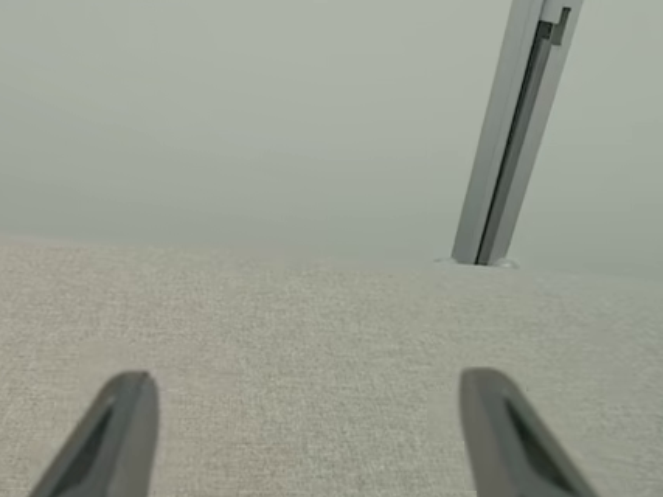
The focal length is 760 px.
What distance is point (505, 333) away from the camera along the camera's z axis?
41.7 centimetres

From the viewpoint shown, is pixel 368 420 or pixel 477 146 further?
pixel 477 146

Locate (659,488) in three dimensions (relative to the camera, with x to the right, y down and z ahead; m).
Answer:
(0.133, 0.098, 0.310)

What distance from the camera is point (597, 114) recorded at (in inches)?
30.08

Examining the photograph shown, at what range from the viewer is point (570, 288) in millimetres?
494

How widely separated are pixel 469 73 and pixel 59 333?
0.483m

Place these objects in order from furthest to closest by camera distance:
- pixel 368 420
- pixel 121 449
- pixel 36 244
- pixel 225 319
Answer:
pixel 36 244 > pixel 225 319 > pixel 368 420 > pixel 121 449

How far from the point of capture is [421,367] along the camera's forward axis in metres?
0.374

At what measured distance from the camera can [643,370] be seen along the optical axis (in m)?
0.398

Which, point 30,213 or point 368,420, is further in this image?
point 30,213

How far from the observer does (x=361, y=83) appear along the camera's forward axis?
714 mm

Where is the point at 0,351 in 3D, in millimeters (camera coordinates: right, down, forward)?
(-151, 47, 347)

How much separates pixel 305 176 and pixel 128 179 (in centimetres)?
16.8

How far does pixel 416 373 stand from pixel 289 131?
40.4 cm

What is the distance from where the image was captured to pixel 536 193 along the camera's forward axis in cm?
79.7

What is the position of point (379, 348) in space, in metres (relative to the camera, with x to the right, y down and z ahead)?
(0.024, 0.051, 0.385)

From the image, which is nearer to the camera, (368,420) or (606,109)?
(368,420)

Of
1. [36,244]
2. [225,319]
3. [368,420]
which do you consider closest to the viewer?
[368,420]

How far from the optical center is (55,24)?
65.9cm

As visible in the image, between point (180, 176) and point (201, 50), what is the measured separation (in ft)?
0.395

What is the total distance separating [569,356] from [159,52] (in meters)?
0.454

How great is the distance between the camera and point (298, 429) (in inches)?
12.52

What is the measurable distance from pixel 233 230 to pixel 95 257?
314 mm
